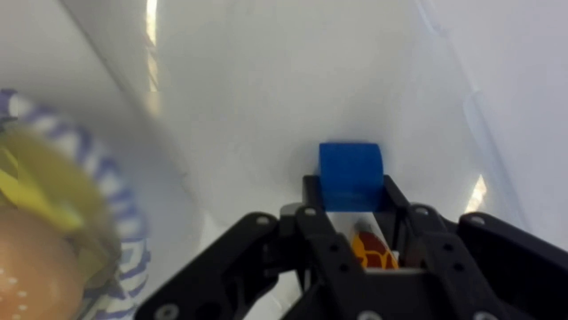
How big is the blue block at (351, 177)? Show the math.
True size ≈ 3.3 cm
Edge pixels: (351, 143), (351, 211)
Size in the image = 211 − 143 = 68 px
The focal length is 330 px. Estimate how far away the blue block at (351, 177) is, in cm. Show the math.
Depth = focal length × true size / size in the image = 330 × 3.3 / 68 = 16.0 cm
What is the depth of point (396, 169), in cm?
17.0
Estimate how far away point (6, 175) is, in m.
0.153
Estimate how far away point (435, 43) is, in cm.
14.9
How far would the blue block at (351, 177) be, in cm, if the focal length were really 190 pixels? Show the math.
Depth = focal length × true size / size in the image = 190 × 3.3 / 68 = 9.2 cm
